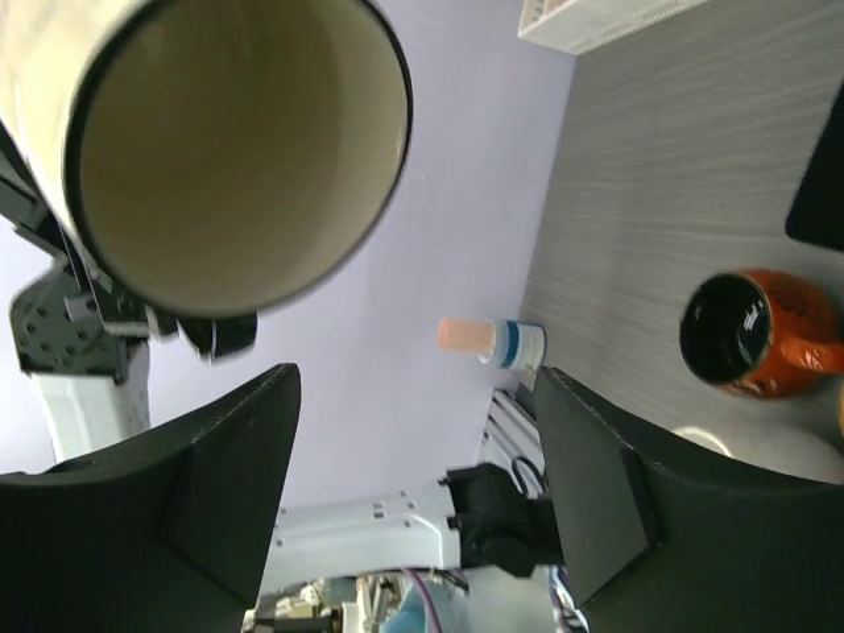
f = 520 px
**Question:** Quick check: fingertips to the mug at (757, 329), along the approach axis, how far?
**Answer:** 13.1 centimeters from the fingertips.

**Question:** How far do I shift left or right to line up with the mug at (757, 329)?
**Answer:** From here, 22.4 centimeters right.

